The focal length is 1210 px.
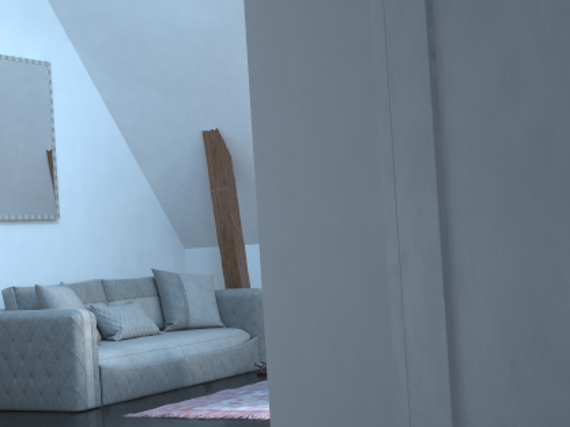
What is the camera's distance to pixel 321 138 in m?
1.82

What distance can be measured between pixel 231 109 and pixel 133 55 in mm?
858

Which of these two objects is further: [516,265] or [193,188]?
[193,188]

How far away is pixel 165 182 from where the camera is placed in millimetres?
10056

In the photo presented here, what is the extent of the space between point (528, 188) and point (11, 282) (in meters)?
7.70

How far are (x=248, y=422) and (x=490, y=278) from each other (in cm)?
516

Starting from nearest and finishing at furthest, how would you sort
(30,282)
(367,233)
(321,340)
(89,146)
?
(367,233)
(321,340)
(30,282)
(89,146)

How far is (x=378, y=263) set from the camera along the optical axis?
5.28 ft

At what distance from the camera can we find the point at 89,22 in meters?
9.14

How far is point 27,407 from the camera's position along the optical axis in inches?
286

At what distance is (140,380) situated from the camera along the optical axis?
7.65 metres

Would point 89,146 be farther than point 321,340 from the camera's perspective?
Yes

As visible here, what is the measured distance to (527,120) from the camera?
1.17 metres

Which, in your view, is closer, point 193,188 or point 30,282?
point 30,282

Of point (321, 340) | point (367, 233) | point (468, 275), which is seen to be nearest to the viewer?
point (468, 275)

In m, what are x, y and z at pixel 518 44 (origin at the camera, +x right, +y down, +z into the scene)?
(0.22, -0.16, 1.18)

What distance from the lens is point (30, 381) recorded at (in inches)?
285

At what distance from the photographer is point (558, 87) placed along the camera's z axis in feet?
3.64

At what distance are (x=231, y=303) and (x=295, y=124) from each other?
722 cm

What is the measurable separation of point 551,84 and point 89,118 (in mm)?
8562

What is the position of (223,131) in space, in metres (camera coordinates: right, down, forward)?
(-0.48, -0.64, 9.43)

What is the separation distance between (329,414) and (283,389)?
0.84ft

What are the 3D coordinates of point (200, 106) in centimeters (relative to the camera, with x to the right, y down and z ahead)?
(-66, -83, 935)
